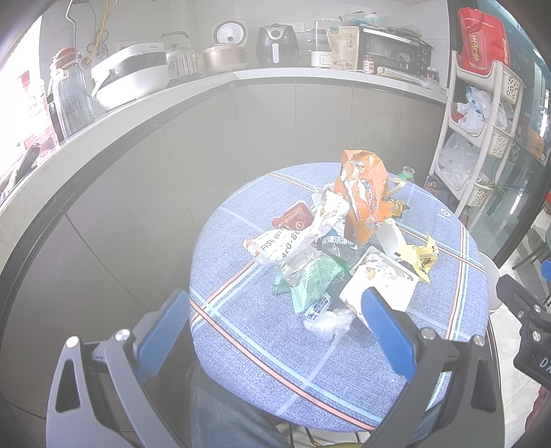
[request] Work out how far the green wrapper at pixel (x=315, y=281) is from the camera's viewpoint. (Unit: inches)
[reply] 9.7
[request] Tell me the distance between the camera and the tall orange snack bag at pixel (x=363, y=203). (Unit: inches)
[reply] 11.6
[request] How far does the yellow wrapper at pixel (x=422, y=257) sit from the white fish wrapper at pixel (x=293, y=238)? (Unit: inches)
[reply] 8.4
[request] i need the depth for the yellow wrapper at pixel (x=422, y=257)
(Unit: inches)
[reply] 10.9
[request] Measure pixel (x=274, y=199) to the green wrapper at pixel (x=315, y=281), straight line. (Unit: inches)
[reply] 9.2
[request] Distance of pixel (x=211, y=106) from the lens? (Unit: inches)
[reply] 28.8
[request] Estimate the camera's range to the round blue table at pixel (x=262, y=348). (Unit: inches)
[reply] 9.2
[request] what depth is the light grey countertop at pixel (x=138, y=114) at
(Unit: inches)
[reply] 13.5
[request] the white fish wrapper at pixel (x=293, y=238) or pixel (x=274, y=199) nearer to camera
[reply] white fish wrapper at pixel (x=293, y=238)
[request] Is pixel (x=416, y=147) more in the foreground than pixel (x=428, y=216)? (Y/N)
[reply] N
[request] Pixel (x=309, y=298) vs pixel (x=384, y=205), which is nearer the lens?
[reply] pixel (x=309, y=298)
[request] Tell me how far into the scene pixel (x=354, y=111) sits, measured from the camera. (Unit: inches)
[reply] 38.1
